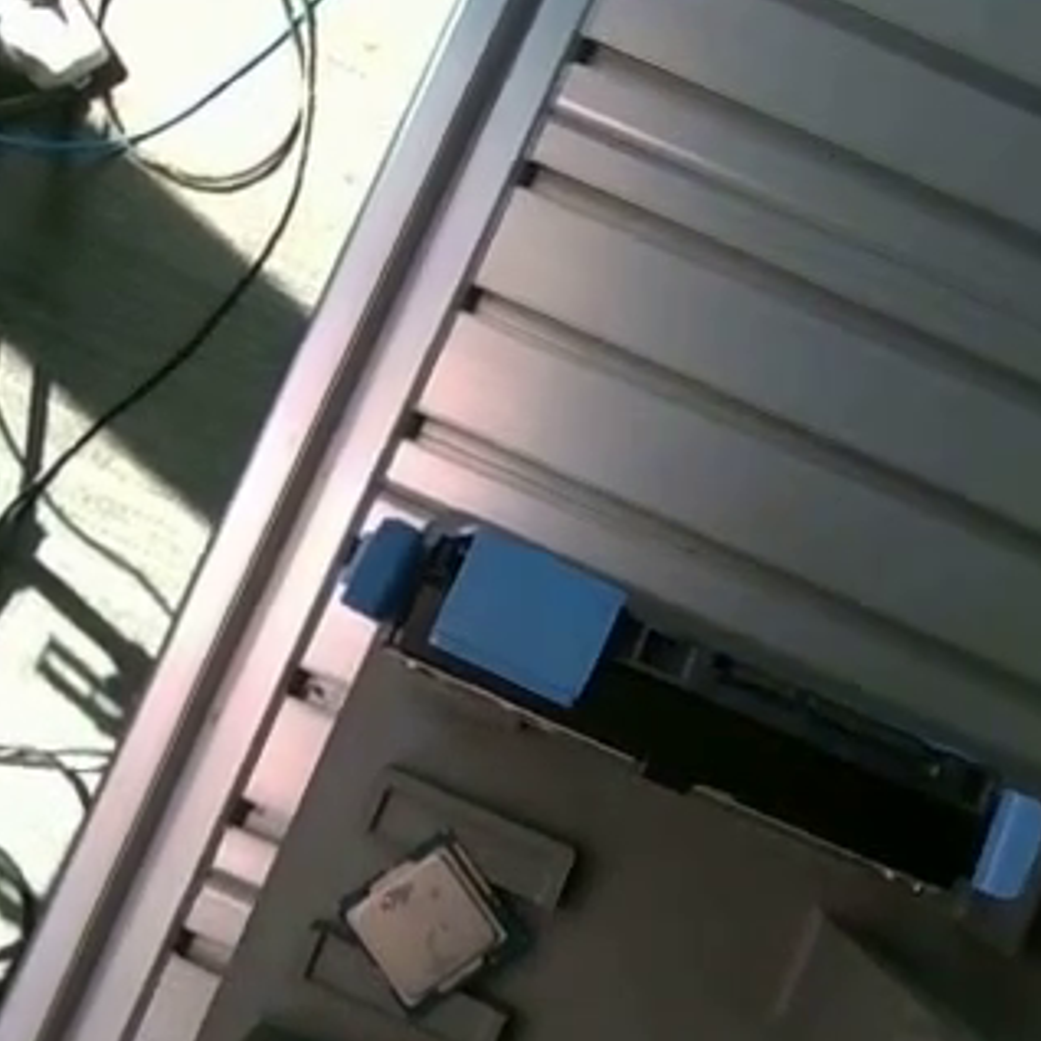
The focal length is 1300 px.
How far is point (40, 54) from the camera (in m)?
1.192
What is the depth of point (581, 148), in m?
0.371
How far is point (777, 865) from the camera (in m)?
0.356
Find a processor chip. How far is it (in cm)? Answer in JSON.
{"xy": [427, 924], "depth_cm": 34.2}
